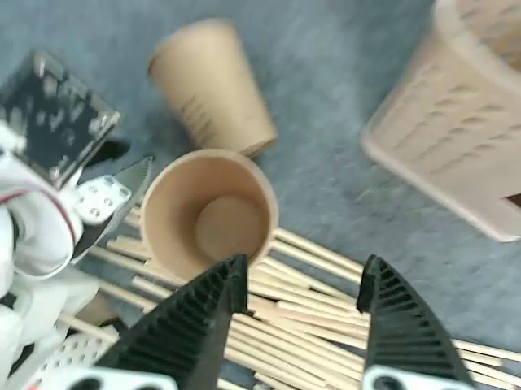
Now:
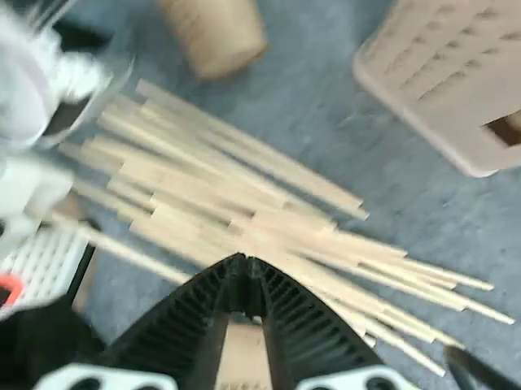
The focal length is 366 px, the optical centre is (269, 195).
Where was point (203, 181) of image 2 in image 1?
hidden
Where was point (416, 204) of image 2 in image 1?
[445, 275]
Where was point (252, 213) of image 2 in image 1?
[276, 300]
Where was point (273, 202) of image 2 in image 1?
[296, 288]
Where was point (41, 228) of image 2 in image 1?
[69, 336]
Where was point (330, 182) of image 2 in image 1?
[353, 259]
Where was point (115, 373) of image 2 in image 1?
on the gripper
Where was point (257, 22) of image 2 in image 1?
[265, 117]
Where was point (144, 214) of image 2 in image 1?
hidden
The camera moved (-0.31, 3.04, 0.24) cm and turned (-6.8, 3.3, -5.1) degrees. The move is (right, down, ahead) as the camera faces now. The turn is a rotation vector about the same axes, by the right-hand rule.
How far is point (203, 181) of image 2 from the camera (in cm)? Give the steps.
Same point in image 1: hidden, so can't triangulate
Depth ≈ 27.9 cm
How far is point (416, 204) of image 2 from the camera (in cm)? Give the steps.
Same point in image 1: (445, 275)
Lens distortion: small
Without the rotation = (445, 275) rotated by (6.8, -3.3, 5.1) degrees = (411, 243)
Shift in y = 243 − 204 = 39 px
Pixels from centre = 243 − 195 = 48 px
Depth = (focal length × move down − pixels from centre × move ahead) ÷ shift = (366 × 3.04 − 48 × 0.24) ÷ 39 = (1112.64 − 11.52) ÷ 39 = 1101.12 ÷ 39 = 28.2 cm
